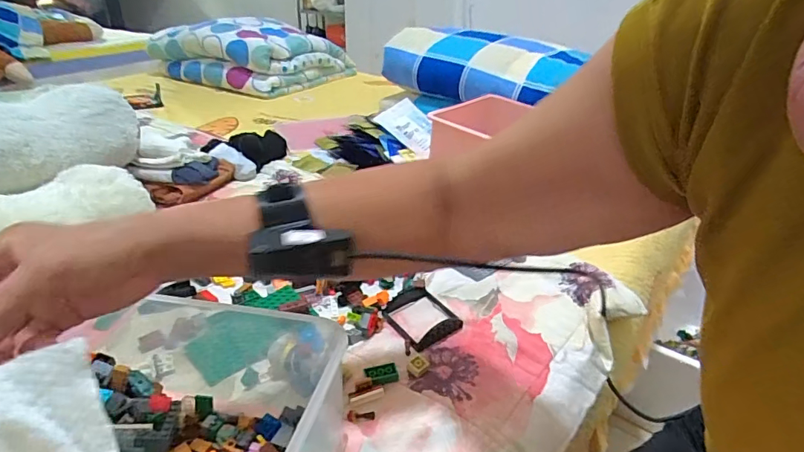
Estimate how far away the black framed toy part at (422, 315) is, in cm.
52.7
